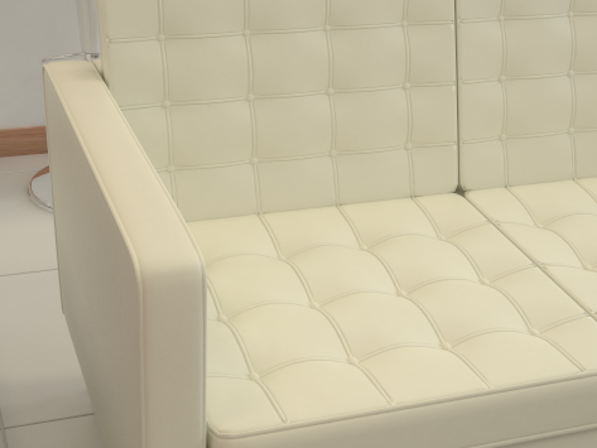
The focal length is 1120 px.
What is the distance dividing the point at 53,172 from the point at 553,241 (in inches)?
42.3

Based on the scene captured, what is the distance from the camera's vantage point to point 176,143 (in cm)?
233

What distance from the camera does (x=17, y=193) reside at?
3.52m

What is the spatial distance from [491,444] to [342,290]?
425mm

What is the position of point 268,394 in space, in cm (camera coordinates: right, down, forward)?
(-5, 28, 183)

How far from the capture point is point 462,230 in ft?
7.91

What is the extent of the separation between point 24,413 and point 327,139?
91 centimetres

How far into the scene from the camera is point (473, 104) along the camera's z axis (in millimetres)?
2539

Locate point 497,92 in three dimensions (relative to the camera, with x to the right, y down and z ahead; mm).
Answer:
(456, -299, 2560)

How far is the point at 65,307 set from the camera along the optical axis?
97.8 inches

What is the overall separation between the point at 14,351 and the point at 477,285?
1175mm

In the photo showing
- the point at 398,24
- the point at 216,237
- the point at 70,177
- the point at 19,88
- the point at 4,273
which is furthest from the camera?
the point at 19,88

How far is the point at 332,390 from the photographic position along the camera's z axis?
6.03ft

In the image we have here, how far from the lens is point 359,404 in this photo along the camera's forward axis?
71.1 inches

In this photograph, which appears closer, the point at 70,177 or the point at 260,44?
the point at 70,177

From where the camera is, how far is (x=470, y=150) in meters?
2.55

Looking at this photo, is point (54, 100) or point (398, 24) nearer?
point (54, 100)

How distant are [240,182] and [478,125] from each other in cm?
58

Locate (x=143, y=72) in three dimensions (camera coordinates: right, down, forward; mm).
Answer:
(-316, -307, 2280)

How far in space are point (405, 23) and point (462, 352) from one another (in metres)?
0.83

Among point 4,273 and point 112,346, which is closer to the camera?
point 112,346

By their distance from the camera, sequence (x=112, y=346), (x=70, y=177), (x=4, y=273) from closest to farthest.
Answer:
1. (x=112, y=346)
2. (x=70, y=177)
3. (x=4, y=273)

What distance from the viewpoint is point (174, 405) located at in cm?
168
